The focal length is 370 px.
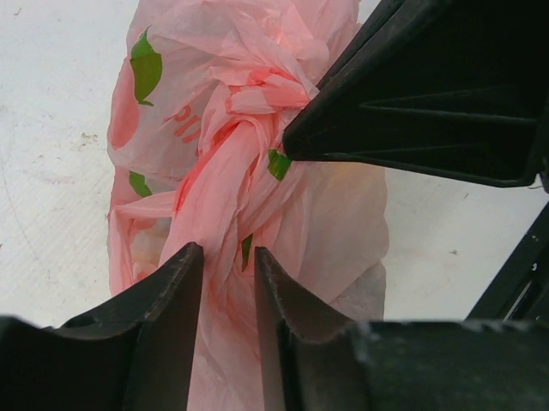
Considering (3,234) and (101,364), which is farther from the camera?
(3,234)

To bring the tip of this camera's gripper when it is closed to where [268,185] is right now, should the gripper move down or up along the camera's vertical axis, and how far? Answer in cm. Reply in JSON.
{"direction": "up", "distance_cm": 2.7}

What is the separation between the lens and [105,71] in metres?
0.334

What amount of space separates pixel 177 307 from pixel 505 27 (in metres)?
0.106

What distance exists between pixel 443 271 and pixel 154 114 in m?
0.265

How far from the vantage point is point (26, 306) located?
295mm

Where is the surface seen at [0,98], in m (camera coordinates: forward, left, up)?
(0.324, 0.257, 0.101)

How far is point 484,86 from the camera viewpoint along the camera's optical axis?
109 millimetres

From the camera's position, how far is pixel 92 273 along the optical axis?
303 millimetres

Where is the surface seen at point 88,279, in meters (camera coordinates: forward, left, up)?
(0.302, 0.159, -0.063)

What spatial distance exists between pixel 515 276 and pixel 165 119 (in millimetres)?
310

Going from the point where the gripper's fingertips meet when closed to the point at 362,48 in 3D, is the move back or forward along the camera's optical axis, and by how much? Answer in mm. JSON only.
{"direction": "back", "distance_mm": 29}

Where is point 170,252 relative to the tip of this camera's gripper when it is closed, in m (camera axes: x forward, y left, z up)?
(0.006, 0.025, -0.001)

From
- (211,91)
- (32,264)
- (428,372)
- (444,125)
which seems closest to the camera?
(428,372)

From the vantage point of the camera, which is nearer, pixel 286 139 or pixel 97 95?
pixel 286 139

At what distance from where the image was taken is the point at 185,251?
129 mm

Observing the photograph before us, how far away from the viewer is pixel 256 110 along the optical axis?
0.488ft

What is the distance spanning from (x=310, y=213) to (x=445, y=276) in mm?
198

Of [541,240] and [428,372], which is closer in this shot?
[428,372]

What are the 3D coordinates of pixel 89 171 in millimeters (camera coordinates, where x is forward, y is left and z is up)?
(317, 165, 30)

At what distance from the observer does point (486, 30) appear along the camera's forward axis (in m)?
0.097

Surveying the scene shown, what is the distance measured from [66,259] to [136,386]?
290mm

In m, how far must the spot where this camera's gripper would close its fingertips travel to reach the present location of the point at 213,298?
0.020

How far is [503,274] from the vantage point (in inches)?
12.80

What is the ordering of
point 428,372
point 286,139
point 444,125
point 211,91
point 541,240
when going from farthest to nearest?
point 541,240, point 211,91, point 286,139, point 444,125, point 428,372

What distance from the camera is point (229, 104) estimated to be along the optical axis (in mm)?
150

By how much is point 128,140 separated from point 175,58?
0.049m
